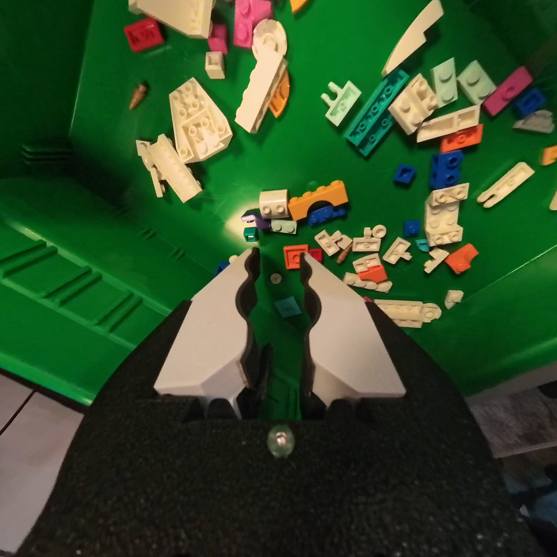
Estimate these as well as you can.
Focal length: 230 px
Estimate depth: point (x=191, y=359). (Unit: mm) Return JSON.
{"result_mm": 71}
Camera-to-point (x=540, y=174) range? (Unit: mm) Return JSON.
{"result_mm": 120}
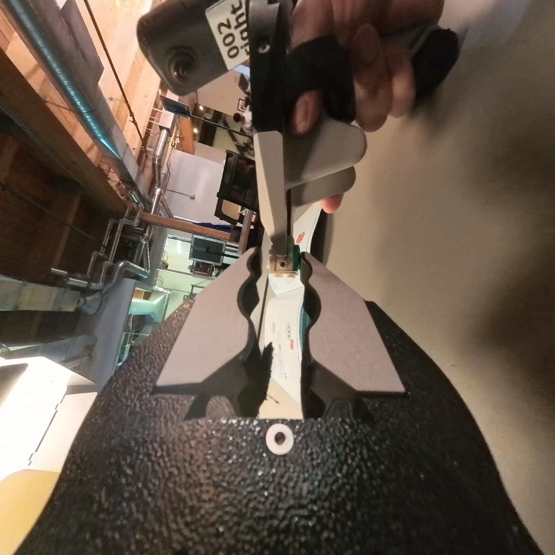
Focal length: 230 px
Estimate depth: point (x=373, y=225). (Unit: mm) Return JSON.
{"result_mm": 180}
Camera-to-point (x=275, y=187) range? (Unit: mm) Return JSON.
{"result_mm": 123}
